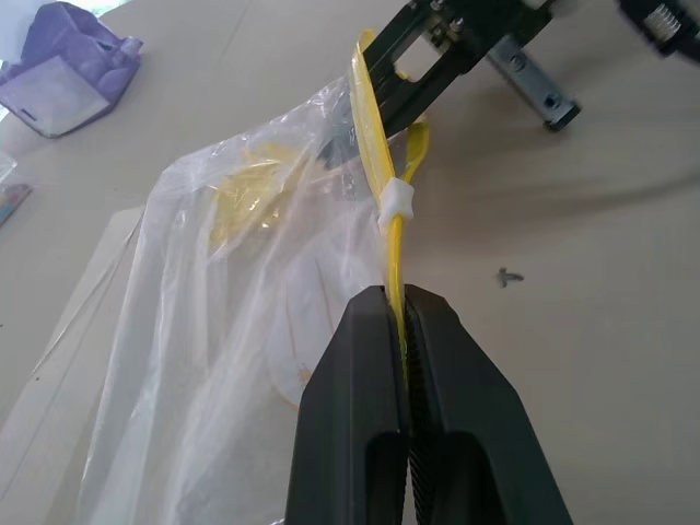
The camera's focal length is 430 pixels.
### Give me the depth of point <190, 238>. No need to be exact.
9 inches.

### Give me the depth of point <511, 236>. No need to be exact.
6 inches.

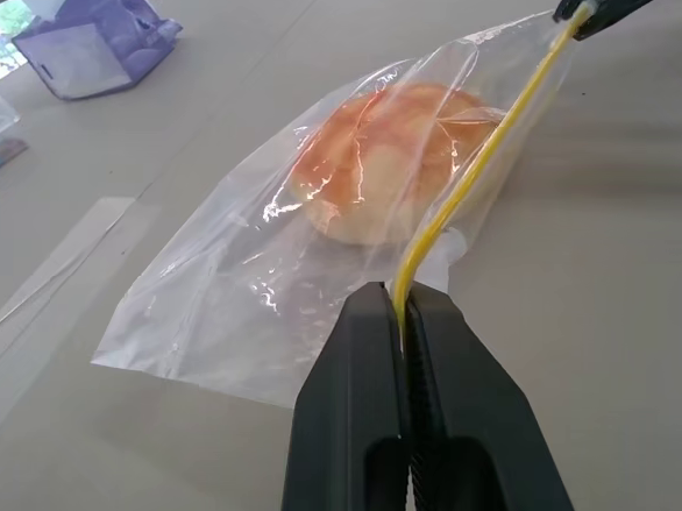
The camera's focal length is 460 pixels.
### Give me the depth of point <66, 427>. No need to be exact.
7 inches.

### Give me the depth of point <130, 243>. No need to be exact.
10 inches.

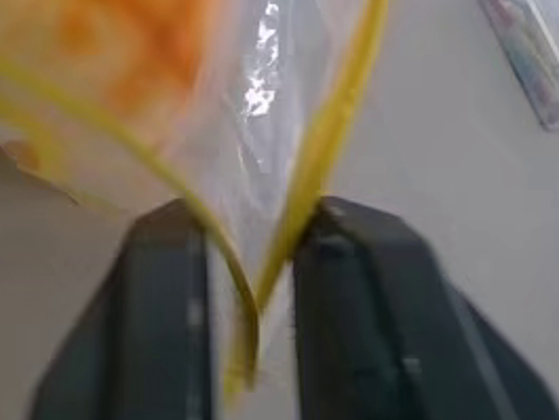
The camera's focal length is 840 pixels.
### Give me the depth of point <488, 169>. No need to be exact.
14 inches.

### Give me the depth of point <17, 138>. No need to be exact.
5 inches.

